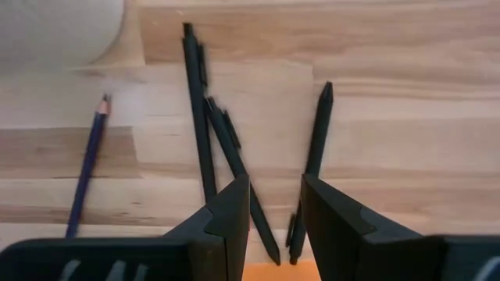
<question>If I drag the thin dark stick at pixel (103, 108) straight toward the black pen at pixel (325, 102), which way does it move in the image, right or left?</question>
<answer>right</answer>
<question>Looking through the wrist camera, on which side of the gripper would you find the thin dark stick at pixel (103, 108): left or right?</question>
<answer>left</answer>
